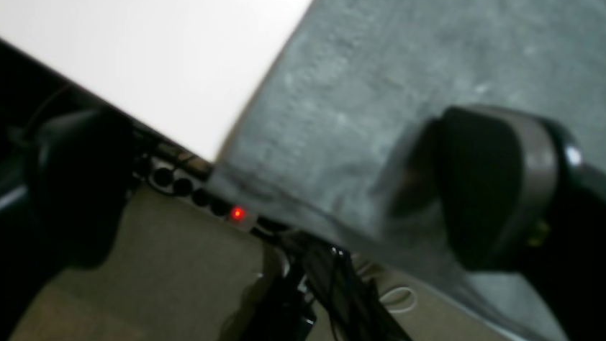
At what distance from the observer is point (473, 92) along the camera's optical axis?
0.332ft

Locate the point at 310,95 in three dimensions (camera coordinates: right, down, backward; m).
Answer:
(0.002, -0.017, -0.090)

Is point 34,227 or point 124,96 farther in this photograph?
point 124,96

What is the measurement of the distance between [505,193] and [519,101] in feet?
0.158

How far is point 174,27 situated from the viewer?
0.093m

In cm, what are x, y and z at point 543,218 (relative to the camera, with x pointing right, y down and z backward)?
(4.1, 0.8, -6.9)

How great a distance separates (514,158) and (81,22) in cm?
9.6

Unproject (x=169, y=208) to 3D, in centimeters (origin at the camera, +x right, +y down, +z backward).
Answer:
(-27.4, 7.7, -79.6)

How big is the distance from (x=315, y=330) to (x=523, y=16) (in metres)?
0.841

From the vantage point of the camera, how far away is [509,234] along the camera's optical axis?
70 mm

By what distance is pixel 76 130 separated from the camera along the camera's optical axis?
70 millimetres

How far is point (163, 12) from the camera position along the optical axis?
92 millimetres

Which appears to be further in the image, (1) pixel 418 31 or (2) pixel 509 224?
(1) pixel 418 31

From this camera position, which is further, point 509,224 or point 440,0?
point 440,0

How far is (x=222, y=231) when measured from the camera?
82.1 centimetres

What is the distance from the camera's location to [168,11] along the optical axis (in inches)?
3.64

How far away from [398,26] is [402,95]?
0.017 metres

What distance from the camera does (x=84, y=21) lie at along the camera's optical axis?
0.089m

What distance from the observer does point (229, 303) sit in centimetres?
84.4

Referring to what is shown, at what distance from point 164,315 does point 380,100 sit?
859 millimetres

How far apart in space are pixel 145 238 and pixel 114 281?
0.362ft
